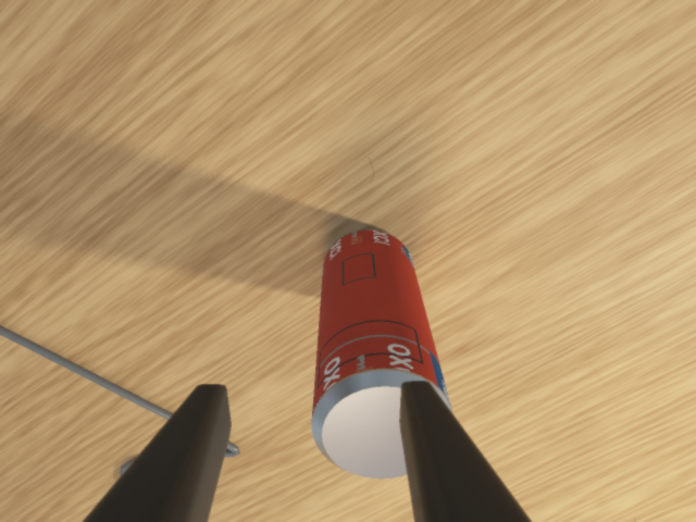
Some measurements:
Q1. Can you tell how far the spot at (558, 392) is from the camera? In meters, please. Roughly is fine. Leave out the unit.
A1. 0.36

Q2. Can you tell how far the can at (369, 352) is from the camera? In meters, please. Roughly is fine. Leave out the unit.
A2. 0.20

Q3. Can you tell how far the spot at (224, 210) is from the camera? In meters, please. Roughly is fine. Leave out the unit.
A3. 0.30

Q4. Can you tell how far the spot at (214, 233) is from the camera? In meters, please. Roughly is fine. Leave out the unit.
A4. 0.30

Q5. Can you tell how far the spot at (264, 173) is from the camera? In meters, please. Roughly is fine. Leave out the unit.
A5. 0.29

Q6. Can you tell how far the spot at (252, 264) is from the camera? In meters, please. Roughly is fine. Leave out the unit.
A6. 0.31

